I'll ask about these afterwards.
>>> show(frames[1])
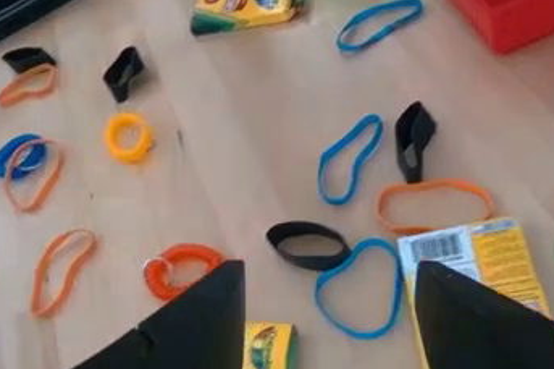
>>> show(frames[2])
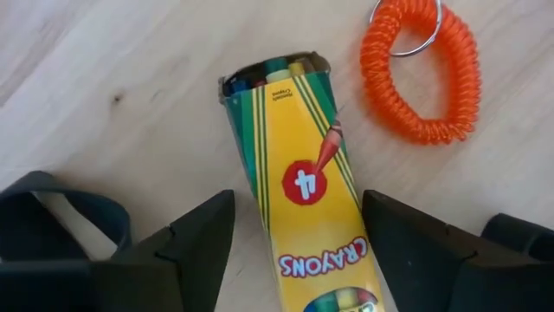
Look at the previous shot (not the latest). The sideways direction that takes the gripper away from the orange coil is right.
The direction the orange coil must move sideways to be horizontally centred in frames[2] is left.
